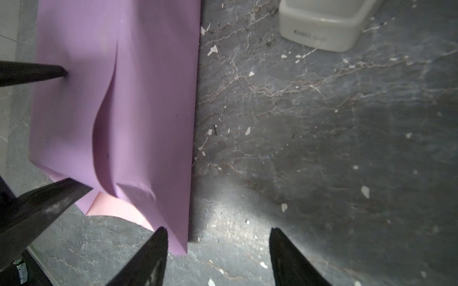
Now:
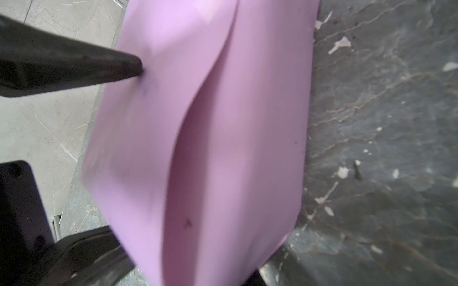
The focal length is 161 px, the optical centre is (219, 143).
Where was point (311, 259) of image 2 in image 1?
[195, 180]
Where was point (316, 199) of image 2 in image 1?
[198, 148]
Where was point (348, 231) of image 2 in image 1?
[210, 162]
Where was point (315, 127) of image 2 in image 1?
[199, 105]
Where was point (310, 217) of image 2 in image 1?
[195, 158]
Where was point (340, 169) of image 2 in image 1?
[209, 130]
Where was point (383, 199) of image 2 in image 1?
[223, 144]
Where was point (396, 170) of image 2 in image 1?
[229, 129]
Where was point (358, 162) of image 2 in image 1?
[216, 126]
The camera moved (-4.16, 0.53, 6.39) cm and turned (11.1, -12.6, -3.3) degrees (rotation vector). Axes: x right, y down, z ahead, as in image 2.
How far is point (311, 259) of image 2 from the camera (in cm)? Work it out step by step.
In image 1: (195, 180)
Lens distortion: small, but non-square pixels can throw off triangulation
Estimated depth ≈ 8.5 cm
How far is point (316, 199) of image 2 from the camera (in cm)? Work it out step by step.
In image 1: (198, 148)
Lens distortion: small
Without the rotation = (198, 148) rotated by (-11.1, 12.6, 3.3) degrees = (232, 180)
Disparity in x = 232 - 316 = -84 px
Pixels from centre = 232 - 219 = 13 px
Depth = (focal length × move right - pixels from centre × move ahead) / disparity = (161 × (-4.16) - 13 × 6.39) / (-84) = (-669.76 - 83.07) / (-84) = -752.83 / (-84) = 9.0 cm
